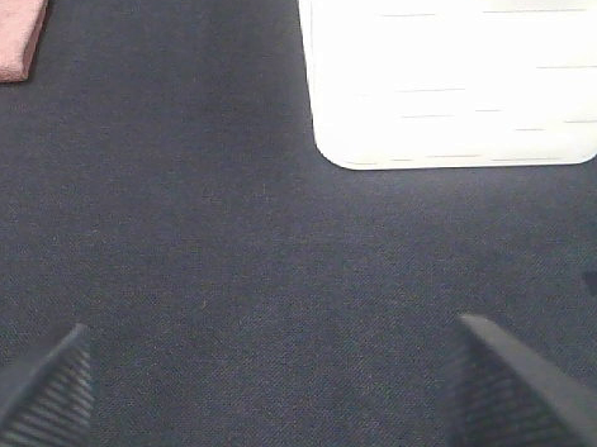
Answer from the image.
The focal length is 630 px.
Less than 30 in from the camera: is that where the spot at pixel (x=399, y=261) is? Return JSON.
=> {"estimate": true}
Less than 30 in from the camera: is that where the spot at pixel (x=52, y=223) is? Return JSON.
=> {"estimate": true}
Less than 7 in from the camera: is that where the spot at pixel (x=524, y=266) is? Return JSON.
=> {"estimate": false}
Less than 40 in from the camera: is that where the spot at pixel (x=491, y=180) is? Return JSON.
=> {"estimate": true}
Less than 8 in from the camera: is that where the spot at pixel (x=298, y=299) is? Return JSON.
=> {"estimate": false}
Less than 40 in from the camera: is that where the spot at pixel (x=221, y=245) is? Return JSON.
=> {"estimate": true}
